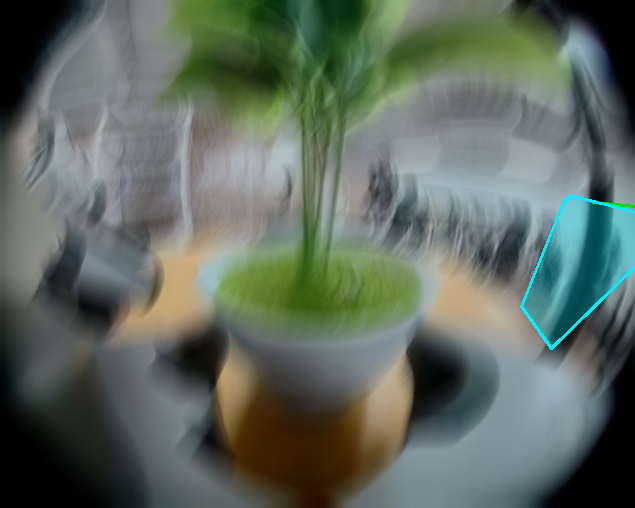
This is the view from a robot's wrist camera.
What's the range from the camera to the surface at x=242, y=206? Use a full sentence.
In camera coordinates, the surface at x=242, y=206 has a depth of 2.14 meters.
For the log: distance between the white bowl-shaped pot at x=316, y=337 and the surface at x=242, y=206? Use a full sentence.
The direct distance between the white bowl-shaped pot at x=316, y=337 and the surface at x=242, y=206 works out to 2.46 meters.
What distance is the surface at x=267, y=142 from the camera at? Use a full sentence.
The distance from the camera to the surface at x=267, y=142 is 2.12 meters.
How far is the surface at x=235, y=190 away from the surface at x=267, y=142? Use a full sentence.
As the crow flies, the surface at x=235, y=190 to the surface at x=267, y=142 is 0.98 meters.
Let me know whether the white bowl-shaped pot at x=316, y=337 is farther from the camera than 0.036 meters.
yes
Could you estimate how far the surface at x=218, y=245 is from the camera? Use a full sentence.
From the lens, the surface at x=218, y=245 is about 0.52 meters away.
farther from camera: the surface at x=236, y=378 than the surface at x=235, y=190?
no
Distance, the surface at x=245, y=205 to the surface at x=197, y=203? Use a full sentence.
A straight line from the surface at x=245, y=205 to the surface at x=197, y=203 would be 0.69 meters long.
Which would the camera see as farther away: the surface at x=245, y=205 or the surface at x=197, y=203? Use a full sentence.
Between the surface at x=245, y=205 and the surface at x=197, y=203, the object deeper in the scene is the surface at x=245, y=205.
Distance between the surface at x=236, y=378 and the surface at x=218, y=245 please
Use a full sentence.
The distance from the surface at x=236, y=378 to the surface at x=218, y=245 is 0.54 meters.
